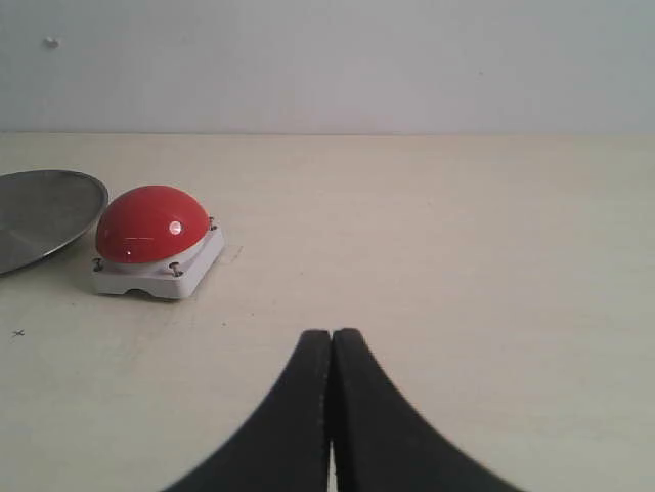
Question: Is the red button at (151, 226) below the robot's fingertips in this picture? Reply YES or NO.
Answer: NO.

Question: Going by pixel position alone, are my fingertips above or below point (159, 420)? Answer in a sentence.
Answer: The fingertips appear above point (159, 420) in the photo.

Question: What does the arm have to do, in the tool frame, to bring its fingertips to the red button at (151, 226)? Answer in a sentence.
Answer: Using the gripper's own axes, the move from the fingertips to the red button at (151, 226) is 13.5 centimeters left, 6.5 centimeters down and 27.3 centimeters forward.

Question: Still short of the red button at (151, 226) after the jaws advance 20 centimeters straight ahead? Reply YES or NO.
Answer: YES

